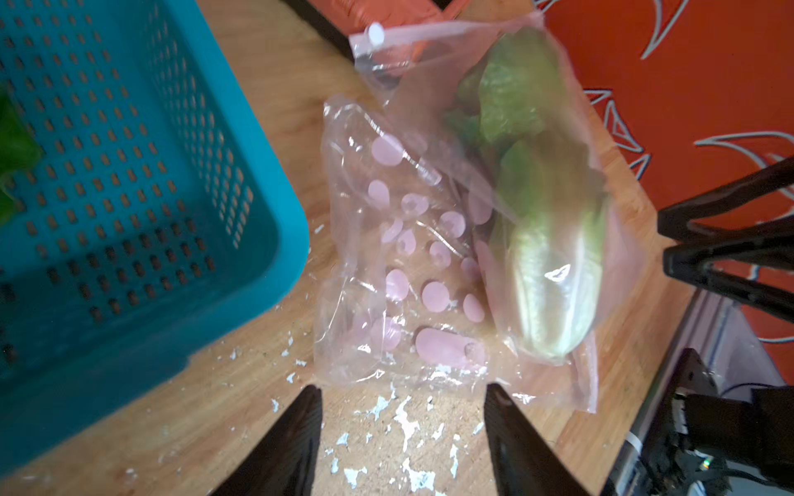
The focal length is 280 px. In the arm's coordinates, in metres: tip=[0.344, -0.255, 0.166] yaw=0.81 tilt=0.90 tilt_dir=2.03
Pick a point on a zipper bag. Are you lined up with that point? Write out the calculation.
Zipper bag: pixel (386, 258)
Going straight down, the gripper lands at: (330, 371)
Error right in the image: about 0.043 m
Error up in the image: about 0.088 m
Image right, in the arm's axes = (cos(yaw), sin(yaw)) = (cos(0.81), sin(0.81)) = (0.689, 0.724)
Image up, in the arm's axes = (-sin(yaw), cos(yaw)) = (-0.724, 0.689)
Move = error right * image right + error up * image up = 0.043 * (0.689, 0.724) + 0.088 * (-0.724, 0.689) = (-0.034, 0.092) m
Goal = tip + move = (0.344, -0.255) + (-0.034, 0.092) = (0.310, -0.163) m
Distance to move = sqrt((-0.034)^2 + 0.092^2) = 0.098 m
Lined up (within 0.02 m)? 0.098 >= 0.02, so no
